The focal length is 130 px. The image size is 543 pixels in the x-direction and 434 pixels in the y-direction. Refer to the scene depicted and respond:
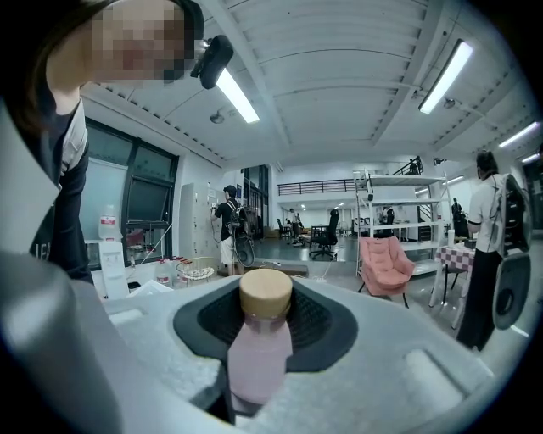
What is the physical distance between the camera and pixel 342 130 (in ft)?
6.780

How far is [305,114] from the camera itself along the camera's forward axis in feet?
5.941

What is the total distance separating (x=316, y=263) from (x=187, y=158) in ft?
11.512

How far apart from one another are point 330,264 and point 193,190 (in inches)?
118.04

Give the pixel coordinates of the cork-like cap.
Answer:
(265,292)

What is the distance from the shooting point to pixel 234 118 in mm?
1877

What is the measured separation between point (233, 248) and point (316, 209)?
498.4 cm

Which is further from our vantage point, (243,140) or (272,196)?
(272,196)

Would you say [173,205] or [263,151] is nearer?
[173,205]

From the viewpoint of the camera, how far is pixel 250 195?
17.318 feet

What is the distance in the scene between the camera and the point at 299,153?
2757mm

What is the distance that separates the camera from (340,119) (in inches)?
71.14

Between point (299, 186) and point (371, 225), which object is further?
point (299, 186)

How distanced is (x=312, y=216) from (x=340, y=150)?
385.2 cm

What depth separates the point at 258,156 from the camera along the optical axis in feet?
10.145

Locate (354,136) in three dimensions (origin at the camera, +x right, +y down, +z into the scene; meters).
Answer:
(1.816, -1.640, 2.171)

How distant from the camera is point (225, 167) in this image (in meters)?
3.446

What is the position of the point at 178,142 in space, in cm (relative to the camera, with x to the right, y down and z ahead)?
(-178.4, -140.6, 205.1)
